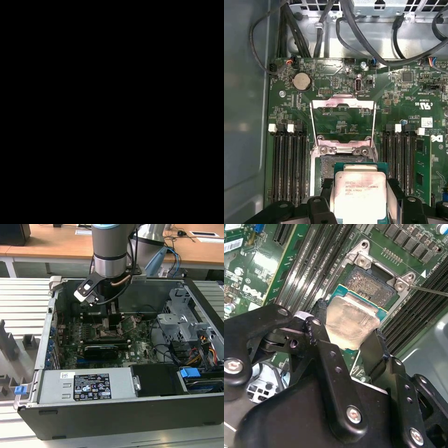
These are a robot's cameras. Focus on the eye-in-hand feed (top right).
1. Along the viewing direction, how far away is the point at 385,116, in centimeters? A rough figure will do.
21 centimeters.
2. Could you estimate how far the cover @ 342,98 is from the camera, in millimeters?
216 millimeters.
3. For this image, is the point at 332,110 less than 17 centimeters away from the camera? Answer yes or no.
No.
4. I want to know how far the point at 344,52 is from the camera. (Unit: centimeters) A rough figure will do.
23 centimeters.
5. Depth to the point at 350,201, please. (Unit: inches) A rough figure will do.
6 inches.
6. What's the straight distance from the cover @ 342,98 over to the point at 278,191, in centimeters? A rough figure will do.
13 centimeters.
